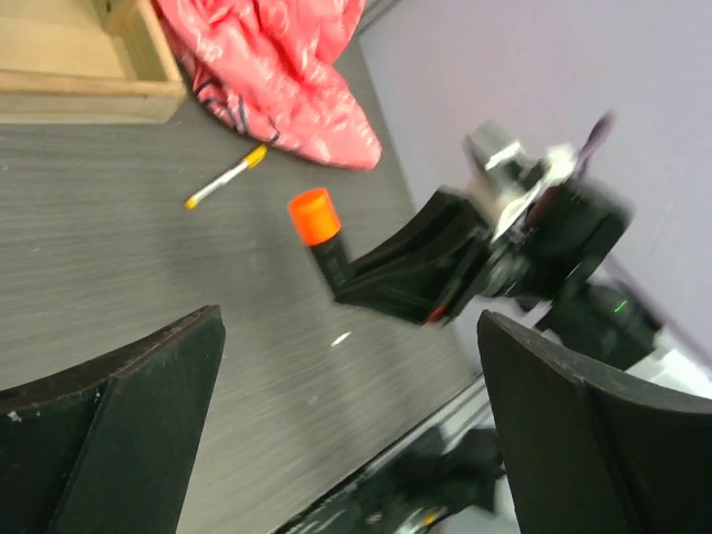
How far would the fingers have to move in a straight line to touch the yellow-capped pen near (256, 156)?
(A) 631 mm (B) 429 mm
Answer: B
